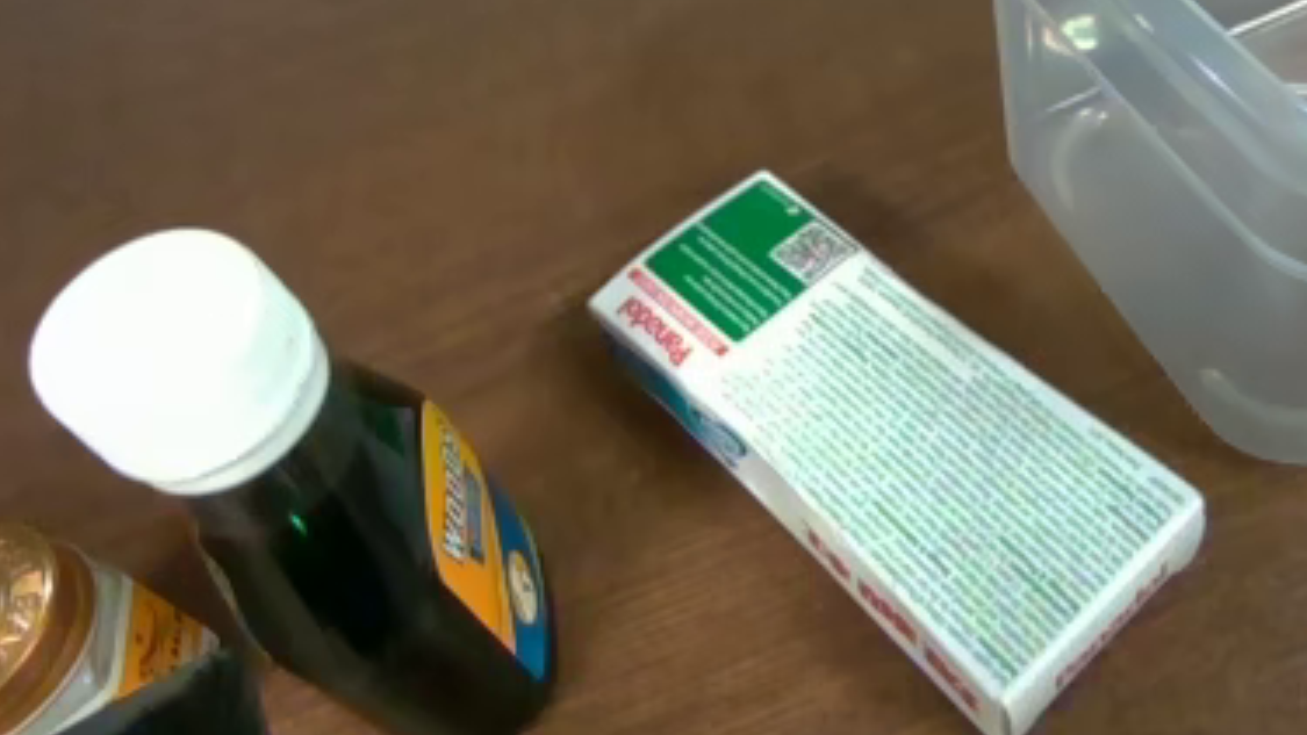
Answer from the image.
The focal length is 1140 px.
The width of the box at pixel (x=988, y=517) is 5.1cm.
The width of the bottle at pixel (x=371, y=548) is 4.1cm.
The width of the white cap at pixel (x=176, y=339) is 3.5cm.
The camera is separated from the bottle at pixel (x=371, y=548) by 16.4cm.
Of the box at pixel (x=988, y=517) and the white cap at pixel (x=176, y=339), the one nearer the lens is the white cap.
